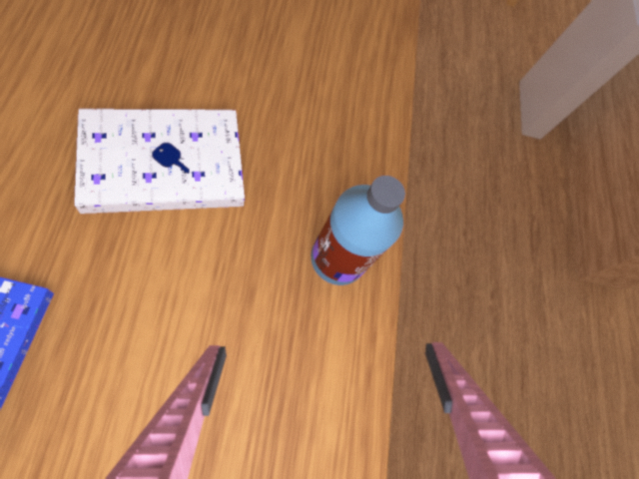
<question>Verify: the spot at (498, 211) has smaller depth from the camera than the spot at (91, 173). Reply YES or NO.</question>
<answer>NO</answer>
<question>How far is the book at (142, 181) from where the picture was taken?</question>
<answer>approximately 19.8 inches</answer>
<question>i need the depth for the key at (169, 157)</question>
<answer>approximately 20.3 inches</answer>
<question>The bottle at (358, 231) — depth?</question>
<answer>approximately 16.0 inches</answer>
